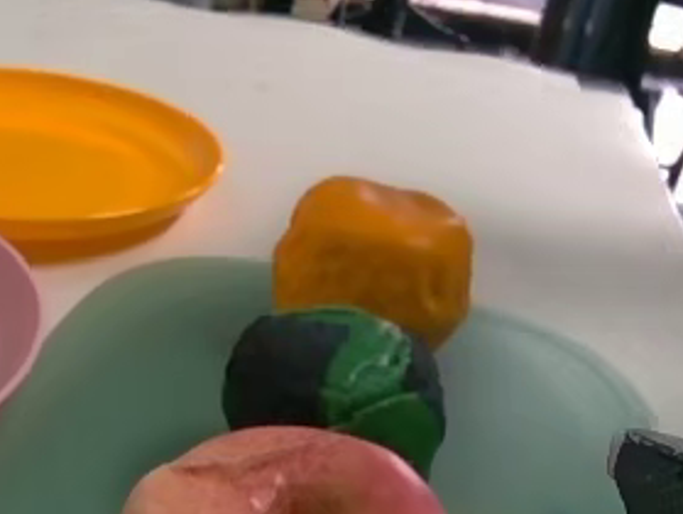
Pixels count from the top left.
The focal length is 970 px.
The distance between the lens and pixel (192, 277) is 0.382 m.
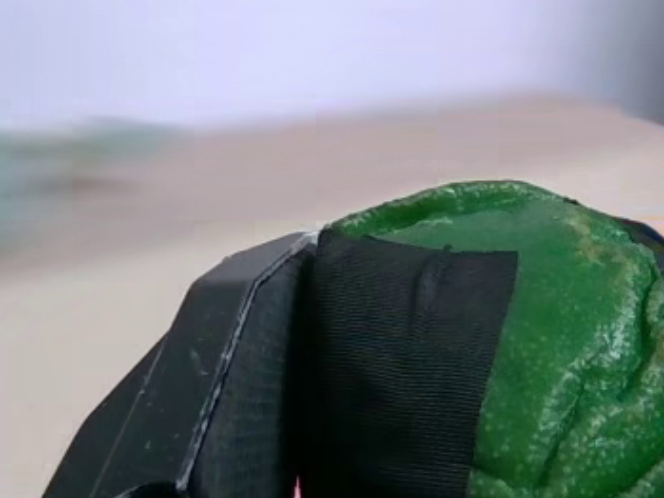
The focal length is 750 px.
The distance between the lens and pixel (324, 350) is 0.084 m.
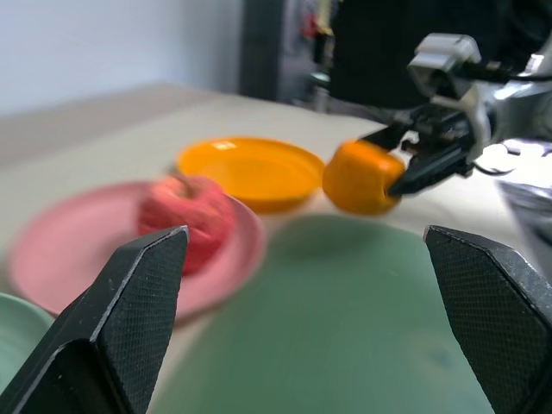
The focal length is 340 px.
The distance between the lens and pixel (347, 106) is 0.915 m.
